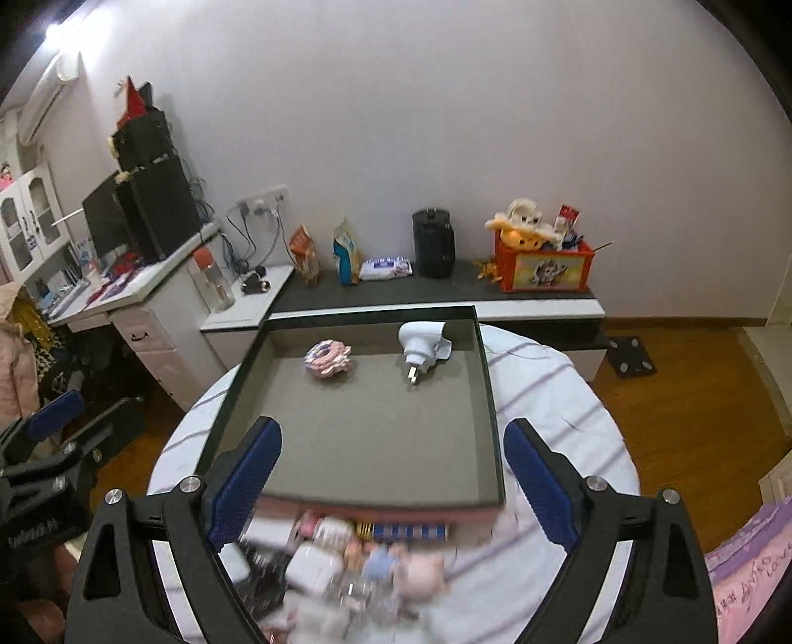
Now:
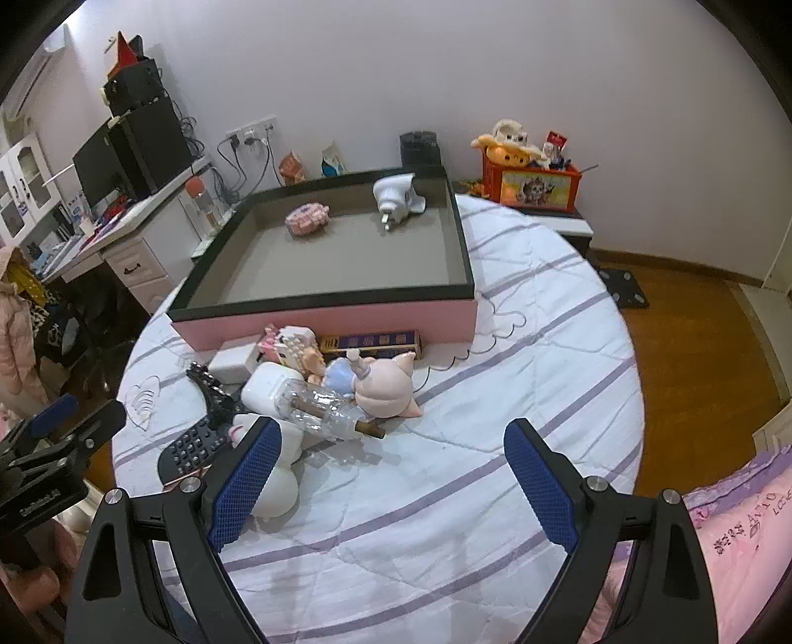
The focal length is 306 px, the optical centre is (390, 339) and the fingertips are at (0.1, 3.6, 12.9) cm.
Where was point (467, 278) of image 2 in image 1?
[501, 487]
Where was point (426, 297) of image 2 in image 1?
[457, 508]
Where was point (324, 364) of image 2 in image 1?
[362, 553]
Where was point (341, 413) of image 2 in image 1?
[382, 602]
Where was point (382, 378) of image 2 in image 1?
[418, 578]
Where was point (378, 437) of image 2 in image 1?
[414, 618]
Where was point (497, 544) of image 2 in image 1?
out of view
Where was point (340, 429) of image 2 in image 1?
[382, 617]
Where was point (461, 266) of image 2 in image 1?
[493, 456]
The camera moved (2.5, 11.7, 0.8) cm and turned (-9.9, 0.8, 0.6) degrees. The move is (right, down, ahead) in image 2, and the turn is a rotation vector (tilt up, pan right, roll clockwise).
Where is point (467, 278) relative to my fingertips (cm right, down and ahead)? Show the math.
In image 1: (501, 487)
Lens distortion: too large to triangulate
Depth by eye ≈ 21.0 cm
Right of the camera ≈ 5.5 cm
Down from the camera ≈ -4.3 cm
From the fingertips = (right, down, depth) − fingertips = (5.5, -4.3, 21.0) − (0.1, 3.6, 12.9) = (5.4, -7.9, 8.1) cm
Between the fingers? no
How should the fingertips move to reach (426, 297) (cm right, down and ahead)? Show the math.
In image 1: (457, 508)
Lens distortion: too large to triangulate
Depth by eye ≈ 20.9 cm
Right of the camera = (x − centre x) × depth / focal length = (426 − 390) × 20.9 / 306 = 2.5 cm
Down from the camera = (y − centre y) × depth / focal length = (297 − 339) × 20.9 / 306 = -2.9 cm
From the fingertips = (right, down, depth) − fingertips = (2.5, -2.9, 20.9) − (0.1, 3.6, 12.9) = (2.4, -6.5, 8.0) cm
Between the fingers? no
